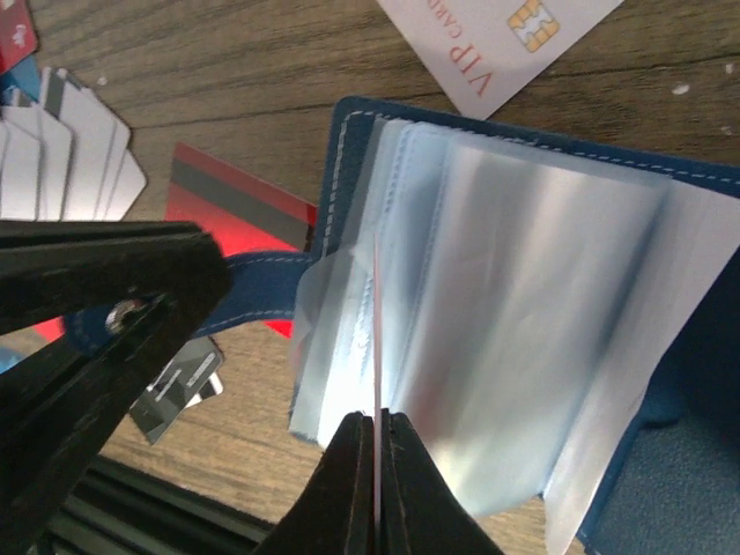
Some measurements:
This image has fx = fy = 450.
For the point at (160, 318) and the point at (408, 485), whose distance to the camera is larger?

point at (160, 318)

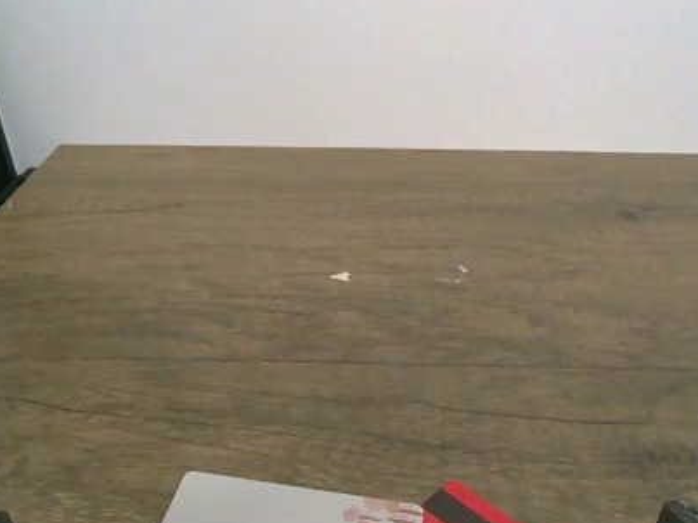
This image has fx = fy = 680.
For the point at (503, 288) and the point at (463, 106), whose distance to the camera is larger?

point at (463, 106)

